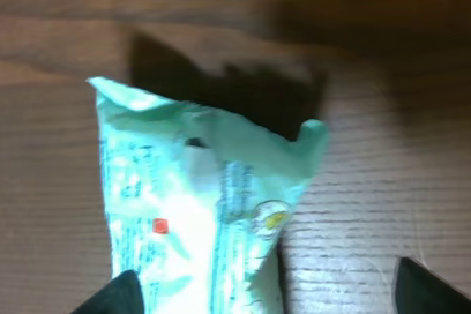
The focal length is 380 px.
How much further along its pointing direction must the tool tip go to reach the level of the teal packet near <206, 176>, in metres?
That'd be 0.017 metres.

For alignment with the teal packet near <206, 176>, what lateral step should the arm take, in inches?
I'd say 0.6 inches left.

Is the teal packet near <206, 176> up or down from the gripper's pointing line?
The gripper should go up.

